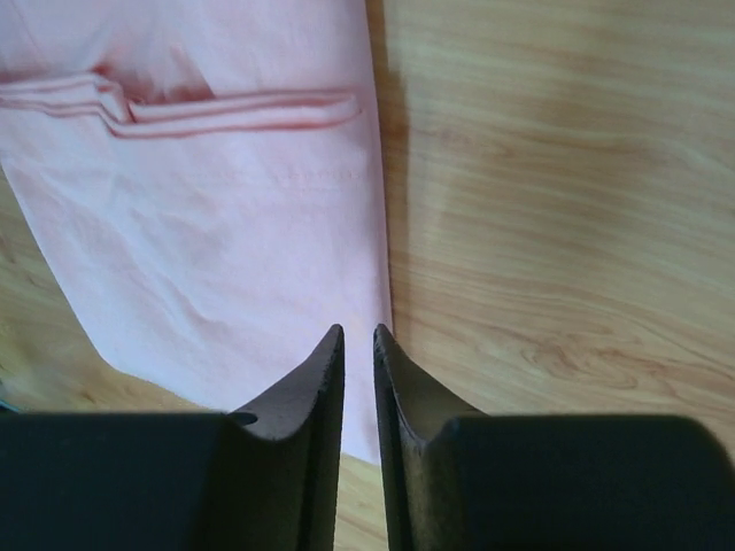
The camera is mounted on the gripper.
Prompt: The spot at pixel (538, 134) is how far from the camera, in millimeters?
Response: 144 mm from the camera.

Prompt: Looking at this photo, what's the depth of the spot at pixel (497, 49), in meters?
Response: It's roughly 0.135 m from the lens.

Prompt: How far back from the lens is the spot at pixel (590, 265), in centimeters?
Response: 16.1 cm.

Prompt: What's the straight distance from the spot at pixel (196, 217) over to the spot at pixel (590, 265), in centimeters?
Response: About 16.3 cm.

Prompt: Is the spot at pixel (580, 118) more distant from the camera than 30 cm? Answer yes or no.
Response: no

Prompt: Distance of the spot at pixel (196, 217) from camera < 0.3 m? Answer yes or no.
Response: yes

